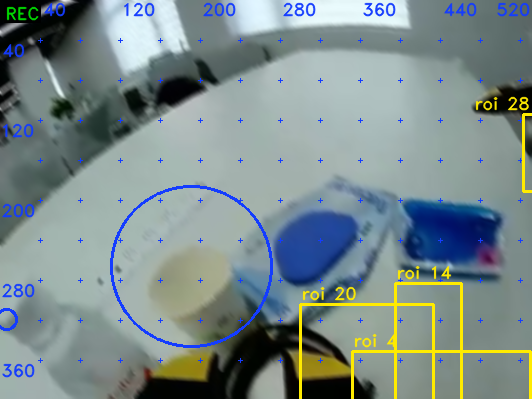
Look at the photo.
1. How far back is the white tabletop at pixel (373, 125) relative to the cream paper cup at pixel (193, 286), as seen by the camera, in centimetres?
33cm
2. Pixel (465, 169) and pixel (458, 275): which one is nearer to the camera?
pixel (458, 275)
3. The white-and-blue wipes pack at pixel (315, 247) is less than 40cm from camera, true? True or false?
true
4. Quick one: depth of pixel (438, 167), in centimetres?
37cm
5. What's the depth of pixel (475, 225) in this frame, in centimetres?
22cm
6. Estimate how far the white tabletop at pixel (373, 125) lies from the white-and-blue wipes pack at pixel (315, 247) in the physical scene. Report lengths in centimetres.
36cm
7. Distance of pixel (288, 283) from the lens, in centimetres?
25cm
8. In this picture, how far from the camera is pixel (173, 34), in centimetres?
249cm
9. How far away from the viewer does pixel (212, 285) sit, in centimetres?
19cm
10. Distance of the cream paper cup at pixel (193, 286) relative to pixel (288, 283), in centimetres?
10cm
